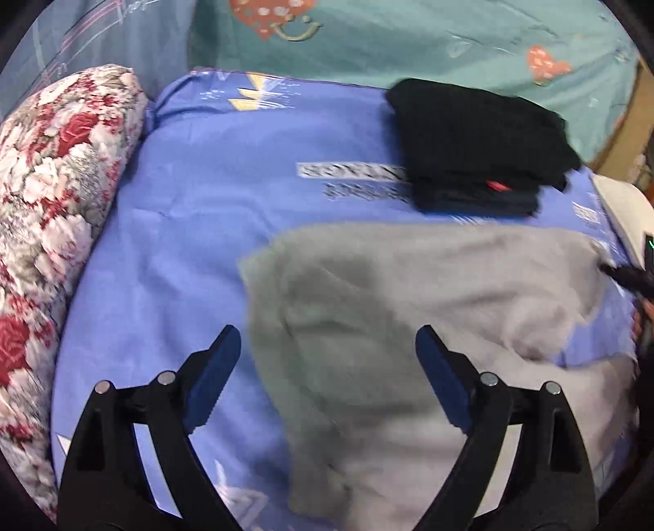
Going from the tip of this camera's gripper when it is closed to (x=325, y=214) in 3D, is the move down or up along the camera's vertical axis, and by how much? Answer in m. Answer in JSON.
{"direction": "up", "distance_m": 0.082}

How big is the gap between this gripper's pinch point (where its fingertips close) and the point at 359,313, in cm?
7.0

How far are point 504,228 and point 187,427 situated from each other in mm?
362

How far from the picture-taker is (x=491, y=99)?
229 millimetres

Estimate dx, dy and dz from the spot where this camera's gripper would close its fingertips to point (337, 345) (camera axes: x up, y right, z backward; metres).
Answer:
(-0.031, 0.008, -0.055)

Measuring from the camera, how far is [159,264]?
0.721ft

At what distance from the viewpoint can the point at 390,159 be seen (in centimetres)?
31.0

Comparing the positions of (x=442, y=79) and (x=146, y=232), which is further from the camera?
(x=442, y=79)

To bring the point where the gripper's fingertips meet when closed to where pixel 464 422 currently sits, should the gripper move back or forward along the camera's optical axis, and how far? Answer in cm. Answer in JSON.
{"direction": "back", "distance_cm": 7.1}

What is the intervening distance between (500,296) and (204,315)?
0.951ft

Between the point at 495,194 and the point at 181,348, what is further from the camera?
the point at 495,194

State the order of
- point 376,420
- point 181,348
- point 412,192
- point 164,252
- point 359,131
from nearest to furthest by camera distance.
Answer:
point 376,420
point 181,348
point 164,252
point 412,192
point 359,131

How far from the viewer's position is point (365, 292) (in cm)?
20.2

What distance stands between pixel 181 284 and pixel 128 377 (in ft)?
0.363

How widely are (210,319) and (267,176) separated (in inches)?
6.58

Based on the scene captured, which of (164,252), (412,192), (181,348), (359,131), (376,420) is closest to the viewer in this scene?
(376,420)

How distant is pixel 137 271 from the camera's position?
0.690ft

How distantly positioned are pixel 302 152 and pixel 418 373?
0.885 ft

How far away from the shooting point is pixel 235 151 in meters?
0.282

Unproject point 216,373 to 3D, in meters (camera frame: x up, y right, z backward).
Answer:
(-0.043, -0.042, -0.082)

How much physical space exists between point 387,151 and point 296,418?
0.329 meters

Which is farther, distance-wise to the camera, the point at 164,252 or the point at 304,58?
the point at 304,58

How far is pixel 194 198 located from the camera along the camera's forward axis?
0.256 meters

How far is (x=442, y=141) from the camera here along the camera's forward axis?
0.221m

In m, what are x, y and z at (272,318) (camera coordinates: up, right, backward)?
(-0.048, -0.044, -0.200)

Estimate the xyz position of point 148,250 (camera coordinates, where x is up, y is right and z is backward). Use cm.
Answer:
(1.0, -19.3, -22.4)

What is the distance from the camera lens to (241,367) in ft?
0.619
